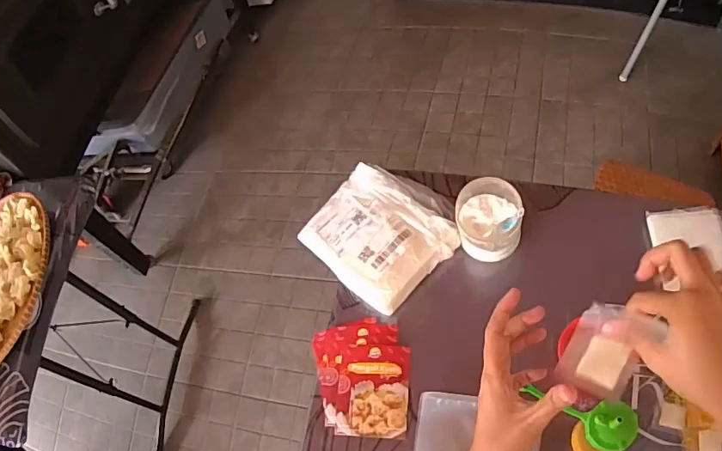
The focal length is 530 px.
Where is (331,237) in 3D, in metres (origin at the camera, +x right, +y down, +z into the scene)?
(-0.044, 0.018, 0.801)

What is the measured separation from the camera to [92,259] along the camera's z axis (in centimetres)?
190.1

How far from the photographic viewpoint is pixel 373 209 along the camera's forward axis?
0.797m

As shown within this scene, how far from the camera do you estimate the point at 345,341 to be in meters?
0.743

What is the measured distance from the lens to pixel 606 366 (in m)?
0.349

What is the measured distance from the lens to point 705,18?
1.637 metres

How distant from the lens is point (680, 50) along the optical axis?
1.710 meters

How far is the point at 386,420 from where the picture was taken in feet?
2.204

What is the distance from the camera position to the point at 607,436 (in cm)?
49.1

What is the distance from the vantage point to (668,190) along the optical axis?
1.016 meters

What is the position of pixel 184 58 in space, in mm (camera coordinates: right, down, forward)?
(-716, -663, 1932)

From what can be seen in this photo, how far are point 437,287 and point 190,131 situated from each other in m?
1.596

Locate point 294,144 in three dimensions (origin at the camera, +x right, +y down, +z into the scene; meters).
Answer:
(-0.258, -0.309, 1.989)
